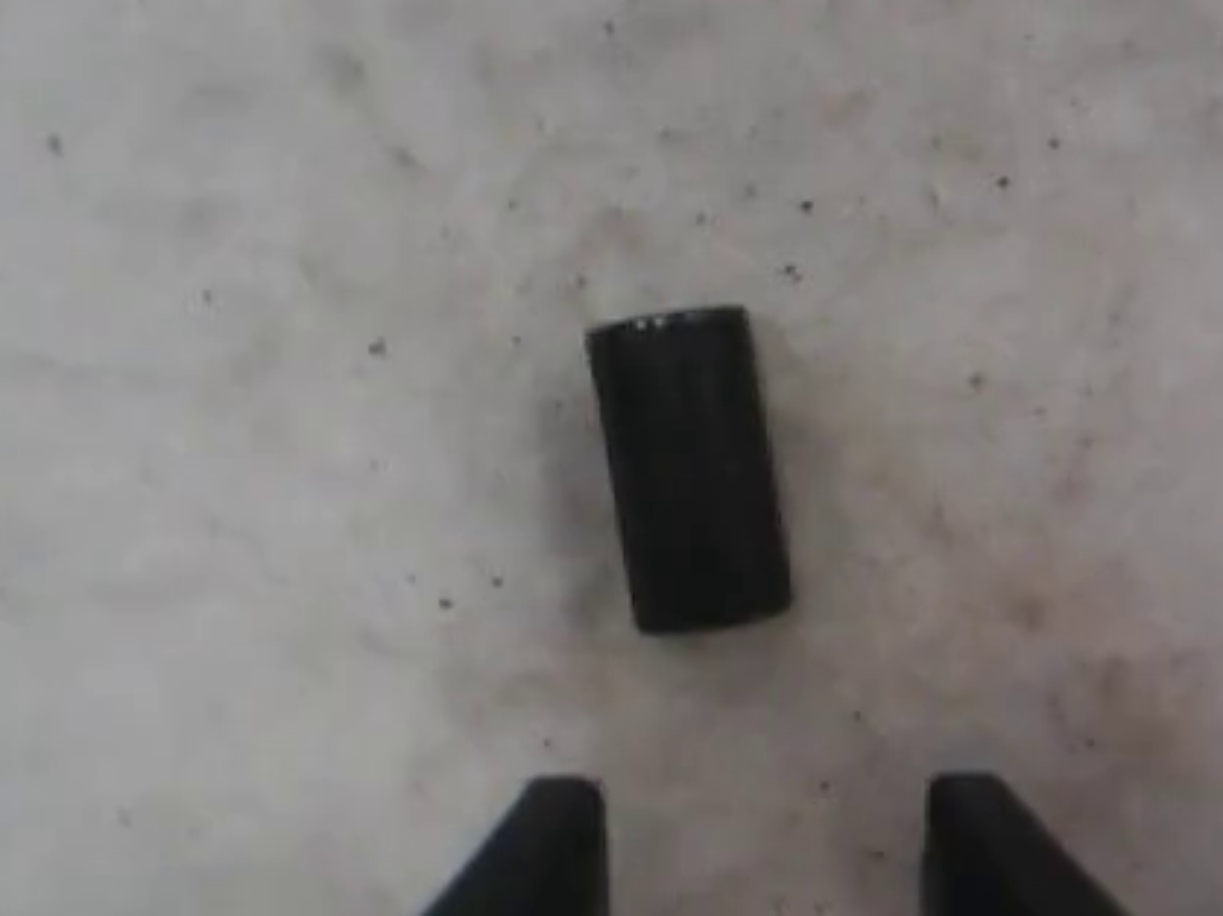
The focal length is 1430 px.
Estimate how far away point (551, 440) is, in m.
0.16
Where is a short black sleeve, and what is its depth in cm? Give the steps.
Position in the image: (686, 469)
Endpoints: (664, 315), (717, 626)
Size in pixels = sqrt((717 - 664)^2 + (626 - 315)^2) = 315 px
True size ≈ 3.3 cm
Distance = focal length * true size / size in pixels = 1430 * 3.3 / 315 = 15.0 cm
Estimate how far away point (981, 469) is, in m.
0.17
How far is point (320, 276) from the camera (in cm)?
15.9
